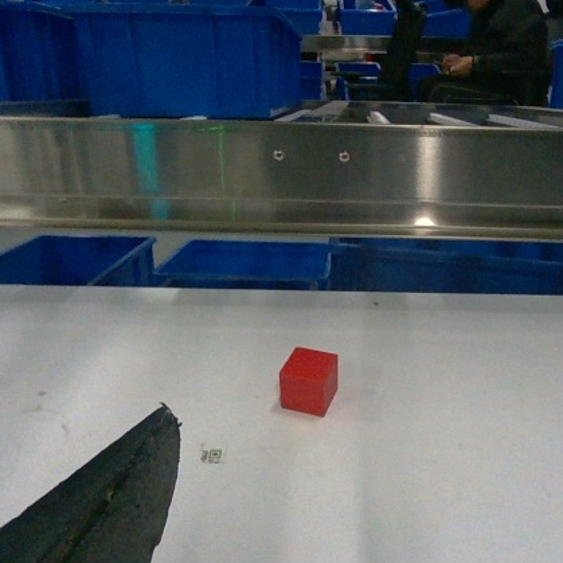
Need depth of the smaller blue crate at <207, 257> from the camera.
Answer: Around 145.6 centimetres.
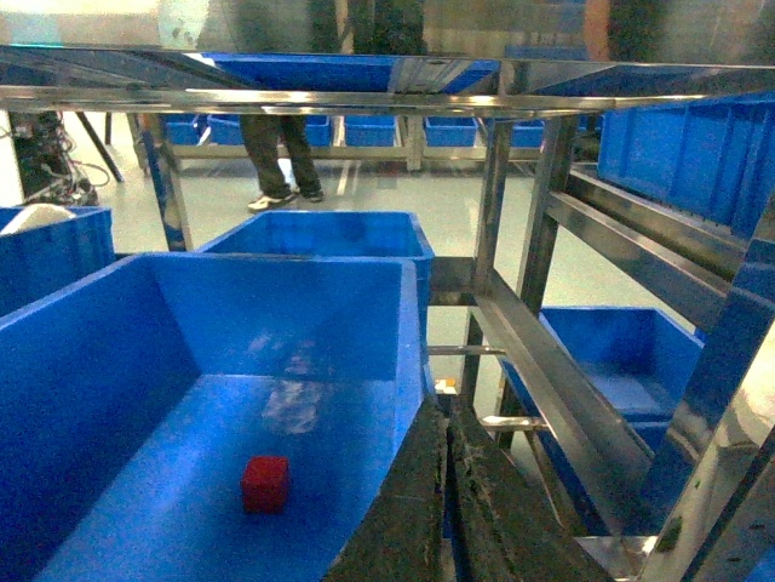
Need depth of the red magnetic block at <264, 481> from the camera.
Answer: Around 42.3 centimetres.
